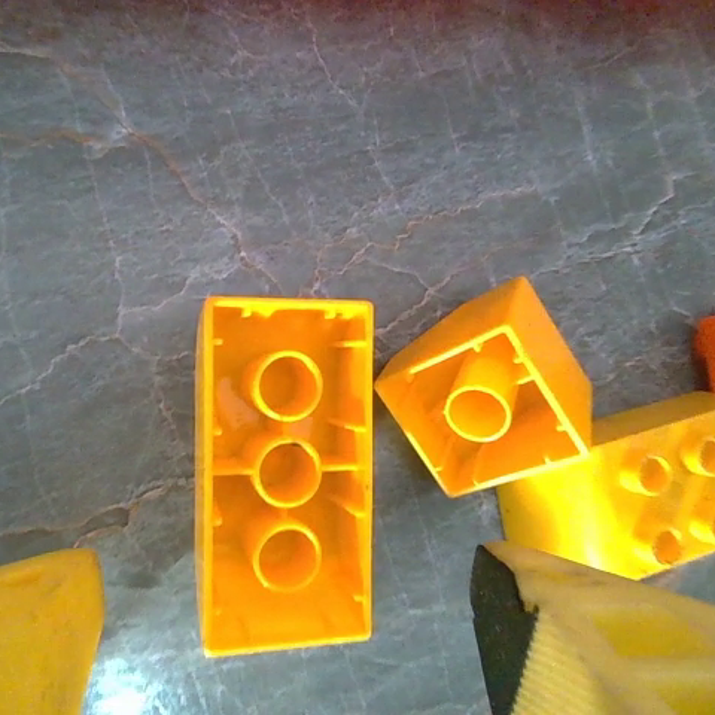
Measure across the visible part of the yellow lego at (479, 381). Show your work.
Real size ≈ 3.8 cm
Endpoints: (442, 319), (535, 473)
Size in the image = sqrt((535 - 442)^2 + (473 - 319)^2) = 180 px
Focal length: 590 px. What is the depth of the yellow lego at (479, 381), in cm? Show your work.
Distance from the camera = focal length * real size / size in the image = 590 * 3.8 / 180 = 12.5 cm
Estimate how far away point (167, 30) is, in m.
0.125
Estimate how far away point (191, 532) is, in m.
0.126
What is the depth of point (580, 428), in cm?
11.2
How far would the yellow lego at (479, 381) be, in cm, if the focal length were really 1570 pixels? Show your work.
Distance from the camera = focal length * real size / size in the image = 1570 * 3.8 / 180 = 33.1 cm
